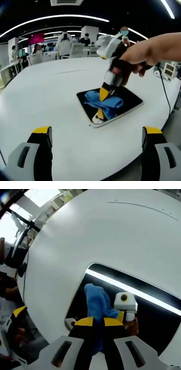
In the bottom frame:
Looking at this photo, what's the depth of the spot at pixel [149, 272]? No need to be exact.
The picture puts the spot at pixel [149, 272] at a depth of 0.12 metres.
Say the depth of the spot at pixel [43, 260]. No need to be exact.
The spot at pixel [43, 260] sits 0.26 metres from the camera.
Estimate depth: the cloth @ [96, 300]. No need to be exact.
The estimated depth of the cloth @ [96, 300] from the camera is 0.11 metres.
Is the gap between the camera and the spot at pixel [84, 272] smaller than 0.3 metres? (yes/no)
Yes
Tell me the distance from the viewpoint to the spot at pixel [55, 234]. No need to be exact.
In this image, the depth of the spot at pixel [55, 234] is roughly 0.27 metres.
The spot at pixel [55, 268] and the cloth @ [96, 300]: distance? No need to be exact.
The Euclidean distance from the spot at pixel [55, 268] to the cloth @ [96, 300] measures 0.16 metres.
